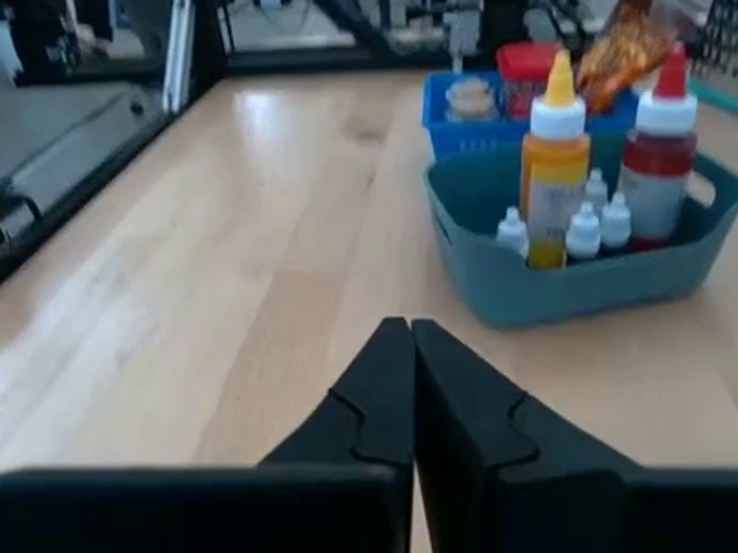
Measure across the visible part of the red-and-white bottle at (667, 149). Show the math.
Actual span ≈ 3.3 cm
Edges: (626, 140), (692, 155)
Span in the image = √((692 − 626)² + (155 − 140)²) = 68 px
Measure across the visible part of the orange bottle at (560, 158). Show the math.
Actual span ≈ 3.4 cm
Edges: (522, 158), (588, 158)
Span in the image = 588 − 522 = 66 px
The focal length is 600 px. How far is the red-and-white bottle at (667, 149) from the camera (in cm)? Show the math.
Depth = focal length × actual span / span in the image = 600 × 3.3 / 68 = 29.1 cm
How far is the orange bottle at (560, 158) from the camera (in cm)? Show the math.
Depth = focal length × actual span / span in the image = 600 × 3.4 / 66 = 30.9 cm
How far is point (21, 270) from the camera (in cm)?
41.2
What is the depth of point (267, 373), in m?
0.303
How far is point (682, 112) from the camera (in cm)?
29.6
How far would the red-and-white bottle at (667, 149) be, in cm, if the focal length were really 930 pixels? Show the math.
Depth = focal length × actual span / span in the image = 930 × 3.3 / 68 = 45.1 cm
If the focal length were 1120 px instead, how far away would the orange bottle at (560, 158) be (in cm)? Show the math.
Depth = focal length × actual span / span in the image = 1120 × 3.4 / 66 = 57.7 cm
